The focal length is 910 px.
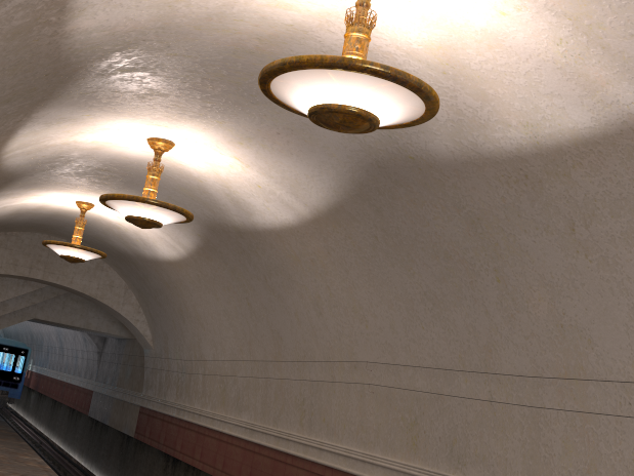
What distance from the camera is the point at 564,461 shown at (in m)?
7.07

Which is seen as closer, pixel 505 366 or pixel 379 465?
pixel 505 366

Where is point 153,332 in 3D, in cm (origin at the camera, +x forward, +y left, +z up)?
(1869, 339, -196)

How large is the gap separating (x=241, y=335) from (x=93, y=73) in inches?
290

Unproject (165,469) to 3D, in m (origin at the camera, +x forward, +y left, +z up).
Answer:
(17.07, 2.85, -4.33)

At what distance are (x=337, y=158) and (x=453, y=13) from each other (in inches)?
114

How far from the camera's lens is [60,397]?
97.3 ft

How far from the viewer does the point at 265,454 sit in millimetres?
12512

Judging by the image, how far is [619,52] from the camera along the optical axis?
5067 mm

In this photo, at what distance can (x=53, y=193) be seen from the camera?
1320cm

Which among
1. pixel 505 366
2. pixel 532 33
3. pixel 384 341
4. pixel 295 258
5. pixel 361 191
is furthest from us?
pixel 295 258

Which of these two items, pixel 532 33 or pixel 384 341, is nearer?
pixel 532 33

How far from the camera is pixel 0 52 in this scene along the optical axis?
17.2ft

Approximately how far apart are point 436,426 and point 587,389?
2.17 metres

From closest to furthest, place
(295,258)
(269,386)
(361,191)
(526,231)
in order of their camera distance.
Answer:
1. (526,231)
2. (361,191)
3. (295,258)
4. (269,386)

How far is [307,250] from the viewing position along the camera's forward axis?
10326 mm

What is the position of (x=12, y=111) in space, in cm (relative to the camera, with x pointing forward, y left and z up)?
(718, 247, 103)

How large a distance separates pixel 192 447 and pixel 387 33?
36.6ft

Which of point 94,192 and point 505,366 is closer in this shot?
point 505,366

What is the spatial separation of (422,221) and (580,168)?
83.1 inches

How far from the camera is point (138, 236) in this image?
592 inches

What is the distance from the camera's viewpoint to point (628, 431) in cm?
649

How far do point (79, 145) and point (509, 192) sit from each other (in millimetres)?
5056
